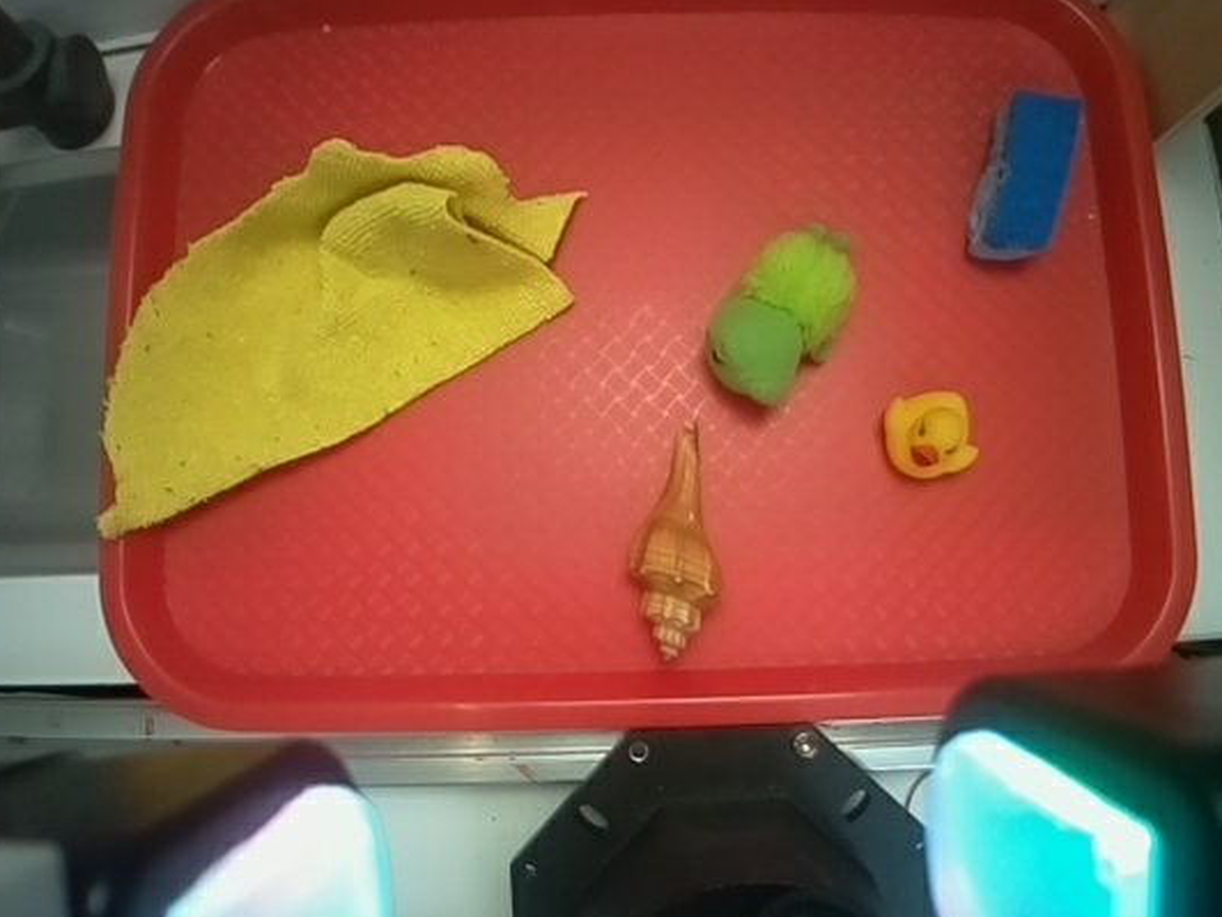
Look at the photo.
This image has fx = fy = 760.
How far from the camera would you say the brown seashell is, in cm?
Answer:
26.0 centimetres.
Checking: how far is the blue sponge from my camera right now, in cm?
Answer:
About 27.5 centimetres.
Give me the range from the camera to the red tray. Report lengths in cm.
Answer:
It's roughly 28.3 centimetres from the lens.
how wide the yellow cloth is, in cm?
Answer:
About 8.9 centimetres across.
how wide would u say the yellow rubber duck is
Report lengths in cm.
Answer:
Approximately 3.1 centimetres.
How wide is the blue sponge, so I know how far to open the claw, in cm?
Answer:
Probably around 3.1 centimetres.
